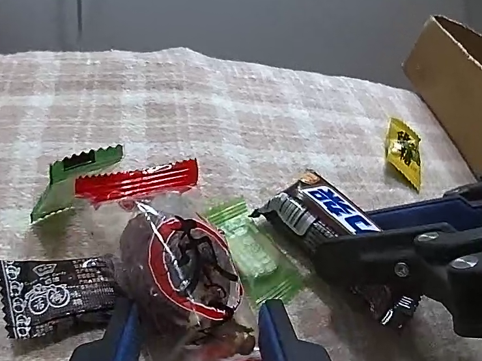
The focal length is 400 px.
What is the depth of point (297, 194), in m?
0.15
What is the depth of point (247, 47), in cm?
64.9
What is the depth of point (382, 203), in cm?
18.9
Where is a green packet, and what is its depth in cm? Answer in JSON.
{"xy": [267, 272], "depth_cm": 14.5}
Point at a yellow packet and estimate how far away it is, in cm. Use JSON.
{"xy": [401, 143], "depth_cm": 21.3}
